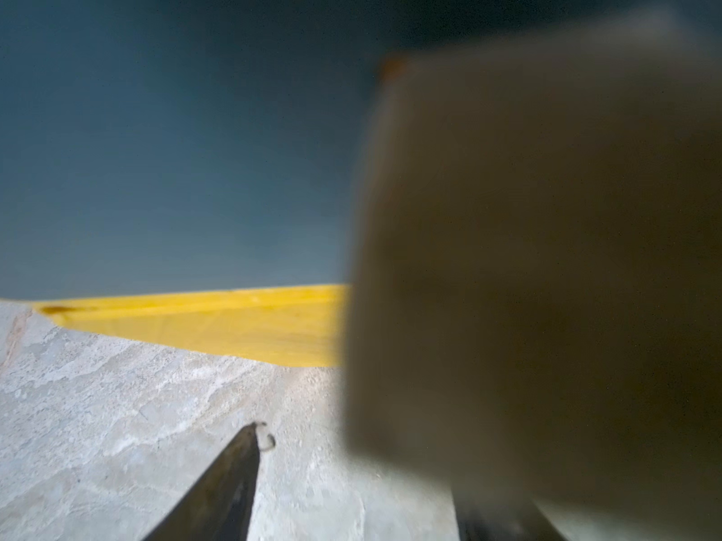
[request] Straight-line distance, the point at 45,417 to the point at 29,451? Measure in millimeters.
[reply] They're about 22 mm apart.
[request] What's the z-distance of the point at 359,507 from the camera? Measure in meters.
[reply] About 0.172 m.
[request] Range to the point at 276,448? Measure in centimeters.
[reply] Its depth is about 19.1 cm.
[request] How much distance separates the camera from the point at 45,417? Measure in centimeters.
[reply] Roughly 22.7 cm from the viewpoint.
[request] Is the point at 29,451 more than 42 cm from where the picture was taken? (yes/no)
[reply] no
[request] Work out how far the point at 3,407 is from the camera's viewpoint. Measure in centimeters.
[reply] 23.6 cm or so.
